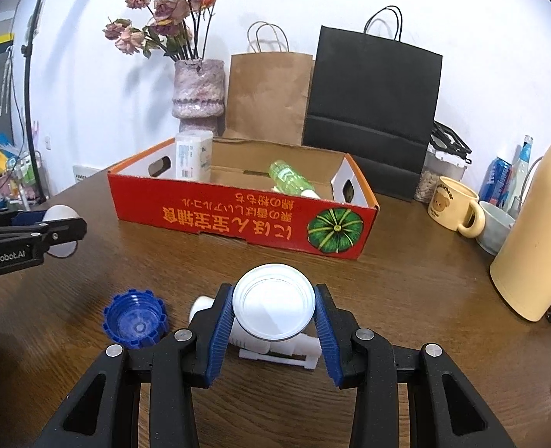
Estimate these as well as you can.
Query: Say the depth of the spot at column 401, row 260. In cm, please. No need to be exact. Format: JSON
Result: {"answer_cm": 27}
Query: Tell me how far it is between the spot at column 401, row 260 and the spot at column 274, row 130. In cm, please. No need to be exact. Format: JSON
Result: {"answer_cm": 37}
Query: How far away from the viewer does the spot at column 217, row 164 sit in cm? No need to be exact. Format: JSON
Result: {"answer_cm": 45}
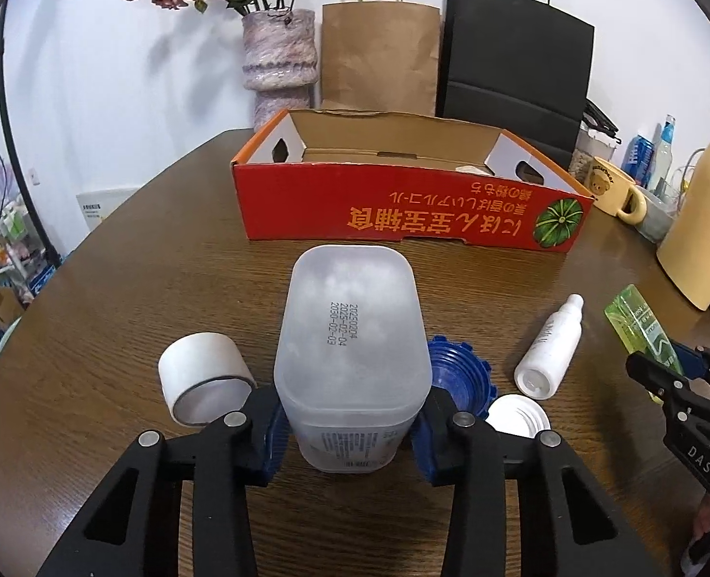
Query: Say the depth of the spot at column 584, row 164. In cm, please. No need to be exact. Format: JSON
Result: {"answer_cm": 40}
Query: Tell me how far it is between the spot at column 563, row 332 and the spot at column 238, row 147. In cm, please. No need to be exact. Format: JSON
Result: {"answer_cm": 50}
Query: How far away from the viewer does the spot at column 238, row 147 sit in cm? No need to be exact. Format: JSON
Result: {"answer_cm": 43}
